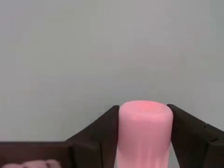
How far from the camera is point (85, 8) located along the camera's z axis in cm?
14.1

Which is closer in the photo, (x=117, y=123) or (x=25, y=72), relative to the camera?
(x=117, y=123)

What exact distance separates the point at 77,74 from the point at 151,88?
0.066m

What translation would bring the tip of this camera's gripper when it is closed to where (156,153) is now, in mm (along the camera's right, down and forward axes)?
(3, 19, -27)

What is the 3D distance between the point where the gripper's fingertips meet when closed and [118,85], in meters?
0.036

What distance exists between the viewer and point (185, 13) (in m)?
0.140

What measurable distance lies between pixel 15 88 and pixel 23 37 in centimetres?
4.5

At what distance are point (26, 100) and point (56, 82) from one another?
0.029m

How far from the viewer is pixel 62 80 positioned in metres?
0.134

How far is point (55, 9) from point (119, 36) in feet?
0.205

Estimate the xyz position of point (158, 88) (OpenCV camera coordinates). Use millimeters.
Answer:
(43, 4, 133)

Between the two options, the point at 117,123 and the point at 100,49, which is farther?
the point at 100,49

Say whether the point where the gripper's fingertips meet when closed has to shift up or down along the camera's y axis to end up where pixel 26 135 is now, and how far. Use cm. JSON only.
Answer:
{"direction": "down", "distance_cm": 2.3}

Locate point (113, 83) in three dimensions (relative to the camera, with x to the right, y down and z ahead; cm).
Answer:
(0.1, -0.1, 13.4)

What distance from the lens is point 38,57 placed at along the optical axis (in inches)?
5.38

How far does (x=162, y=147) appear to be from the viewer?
8.1 cm

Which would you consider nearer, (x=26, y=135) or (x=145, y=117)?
(x=145, y=117)

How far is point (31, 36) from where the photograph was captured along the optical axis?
0.139m

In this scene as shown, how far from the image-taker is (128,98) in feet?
0.433

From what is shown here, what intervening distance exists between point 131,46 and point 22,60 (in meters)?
0.095

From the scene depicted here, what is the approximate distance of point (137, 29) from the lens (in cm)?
13.9

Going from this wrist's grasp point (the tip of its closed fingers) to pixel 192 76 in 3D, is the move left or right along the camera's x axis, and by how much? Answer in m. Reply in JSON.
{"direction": "right", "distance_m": 0.054}

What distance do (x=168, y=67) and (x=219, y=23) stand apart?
0.072 m

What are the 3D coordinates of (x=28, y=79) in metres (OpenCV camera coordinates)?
(-0.070, -0.004, 0.135)

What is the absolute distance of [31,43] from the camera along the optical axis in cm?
13.8
